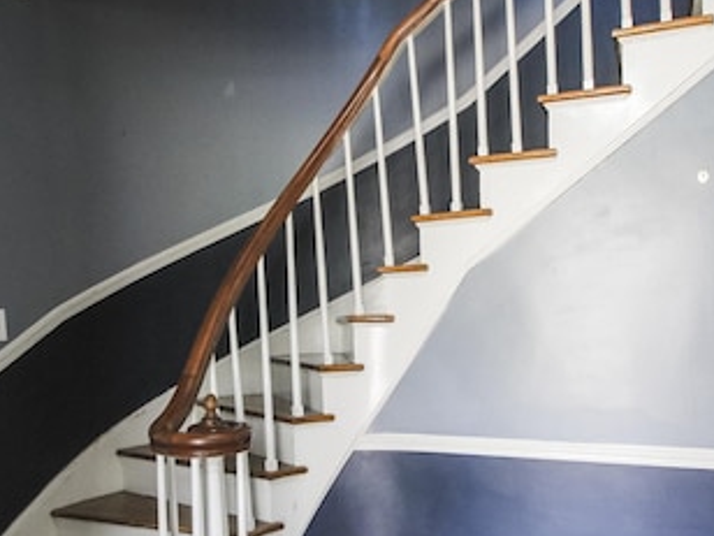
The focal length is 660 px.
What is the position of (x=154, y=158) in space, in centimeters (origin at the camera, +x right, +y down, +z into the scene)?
(-92, -48, 304)

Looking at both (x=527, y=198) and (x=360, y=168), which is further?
(x=360, y=168)

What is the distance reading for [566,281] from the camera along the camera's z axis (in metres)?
2.10

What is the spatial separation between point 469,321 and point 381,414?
46 centimetres

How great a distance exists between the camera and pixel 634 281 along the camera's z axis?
6.67 ft

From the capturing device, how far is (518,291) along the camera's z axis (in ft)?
7.09

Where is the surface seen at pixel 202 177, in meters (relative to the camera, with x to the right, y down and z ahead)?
(-0.72, -0.41, 3.12)

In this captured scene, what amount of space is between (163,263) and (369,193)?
997 mm

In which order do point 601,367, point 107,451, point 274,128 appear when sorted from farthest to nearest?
point 274,128 → point 107,451 → point 601,367

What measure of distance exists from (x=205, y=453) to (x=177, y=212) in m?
1.70

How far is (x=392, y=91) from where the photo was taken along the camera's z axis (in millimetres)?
3167

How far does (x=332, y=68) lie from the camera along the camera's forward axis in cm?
315

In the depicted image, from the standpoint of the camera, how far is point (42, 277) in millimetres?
2595

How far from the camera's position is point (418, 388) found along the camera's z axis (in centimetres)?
228

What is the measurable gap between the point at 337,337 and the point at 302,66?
50.4 inches

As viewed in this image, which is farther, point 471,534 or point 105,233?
point 105,233

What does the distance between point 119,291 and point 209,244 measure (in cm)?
46

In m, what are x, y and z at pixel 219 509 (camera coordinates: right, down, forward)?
(-0.36, 0.63, 1.64)

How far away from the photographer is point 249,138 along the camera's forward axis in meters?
3.18

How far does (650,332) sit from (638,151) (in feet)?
1.82

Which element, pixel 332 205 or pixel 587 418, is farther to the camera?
pixel 332 205

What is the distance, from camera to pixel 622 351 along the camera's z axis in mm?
2035

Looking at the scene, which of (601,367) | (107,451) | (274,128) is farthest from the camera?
(274,128)
